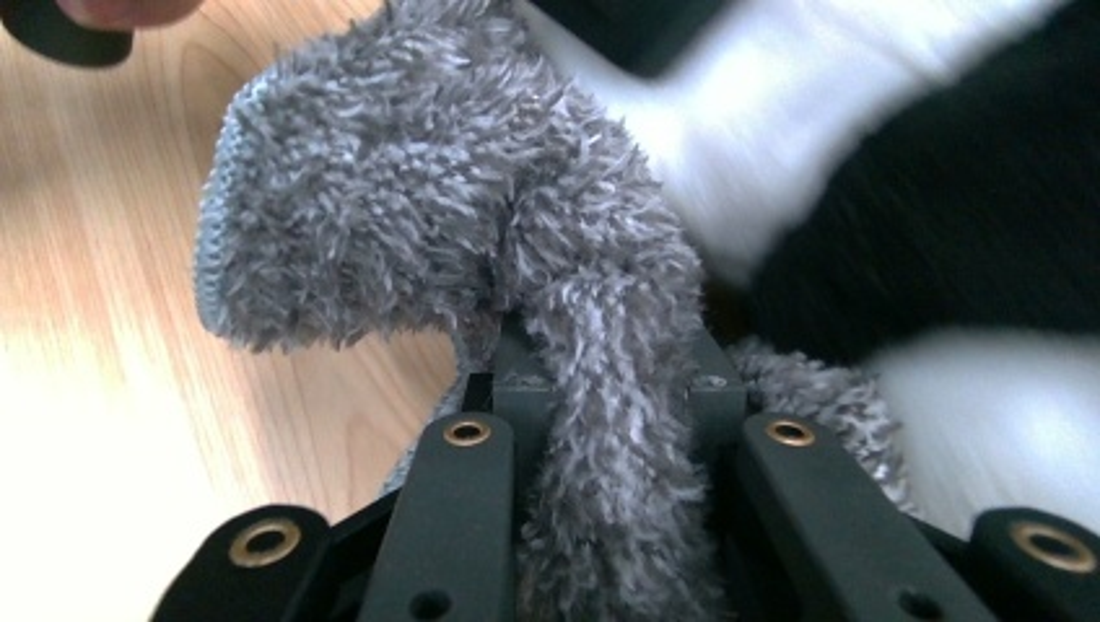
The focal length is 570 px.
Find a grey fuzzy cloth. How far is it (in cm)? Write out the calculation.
Location: (434, 195)
Edge pixels: (262, 75), (705, 486)
Apparent size = sqrt((705 - 262)**2 + (486 - 75)**2) = 604 px
Physical size ~ 9.4 cm
Depth = focal length * physical size / apparent size = 570 * 9.4 / 604 = 8.9 cm
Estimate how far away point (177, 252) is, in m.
0.16
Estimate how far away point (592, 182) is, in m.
0.09
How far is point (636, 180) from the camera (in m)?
0.09
